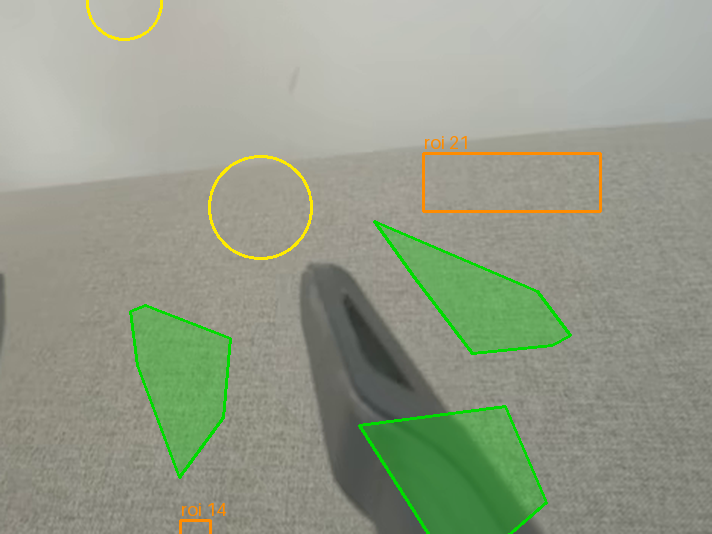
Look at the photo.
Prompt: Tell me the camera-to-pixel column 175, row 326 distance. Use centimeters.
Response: ~27.8cm

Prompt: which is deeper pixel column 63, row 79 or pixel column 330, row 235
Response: pixel column 63, row 79

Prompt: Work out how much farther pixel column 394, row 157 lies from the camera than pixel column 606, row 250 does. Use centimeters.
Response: ~11.5cm

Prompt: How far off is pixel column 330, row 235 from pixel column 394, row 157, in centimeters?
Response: ~10.1cm

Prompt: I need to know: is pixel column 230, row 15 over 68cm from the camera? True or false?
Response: false

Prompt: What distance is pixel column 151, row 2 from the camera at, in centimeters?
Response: ~53.4cm

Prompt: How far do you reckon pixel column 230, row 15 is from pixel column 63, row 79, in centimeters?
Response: ~14.7cm

